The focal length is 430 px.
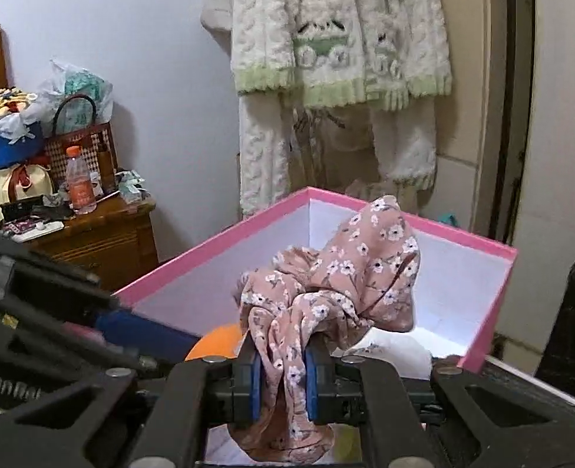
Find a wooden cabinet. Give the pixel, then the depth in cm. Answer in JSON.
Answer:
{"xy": [93, 241], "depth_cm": 101.6}

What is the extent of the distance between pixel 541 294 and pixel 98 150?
3.986 ft

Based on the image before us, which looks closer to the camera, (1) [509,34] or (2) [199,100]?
(1) [509,34]

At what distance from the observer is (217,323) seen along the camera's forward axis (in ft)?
1.18

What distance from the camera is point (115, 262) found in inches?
42.07

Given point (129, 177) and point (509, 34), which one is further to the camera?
point (129, 177)

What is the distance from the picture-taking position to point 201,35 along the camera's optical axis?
1337mm

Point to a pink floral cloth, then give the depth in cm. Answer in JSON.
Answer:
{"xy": [334, 282], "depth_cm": 14.5}

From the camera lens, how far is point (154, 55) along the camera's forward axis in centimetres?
127.9

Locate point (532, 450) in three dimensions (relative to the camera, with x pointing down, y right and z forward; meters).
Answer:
(0.032, 0.037, 0.052)

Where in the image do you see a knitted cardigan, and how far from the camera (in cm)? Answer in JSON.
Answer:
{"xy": [334, 29], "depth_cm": 85.2}

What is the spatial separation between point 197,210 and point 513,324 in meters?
1.12

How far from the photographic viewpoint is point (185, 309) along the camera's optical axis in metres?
0.33

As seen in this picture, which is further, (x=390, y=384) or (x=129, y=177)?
(x=129, y=177)

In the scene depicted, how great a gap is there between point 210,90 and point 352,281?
141.5 centimetres

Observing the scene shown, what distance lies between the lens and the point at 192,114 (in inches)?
56.40

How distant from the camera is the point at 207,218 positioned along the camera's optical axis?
1.61 metres

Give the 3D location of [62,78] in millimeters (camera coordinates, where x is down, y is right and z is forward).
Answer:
(-441, -632, 1068)

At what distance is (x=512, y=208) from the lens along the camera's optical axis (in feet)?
3.35

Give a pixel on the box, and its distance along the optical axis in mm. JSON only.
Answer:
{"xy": [493, 306], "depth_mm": 264}

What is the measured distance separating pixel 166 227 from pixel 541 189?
1.21m
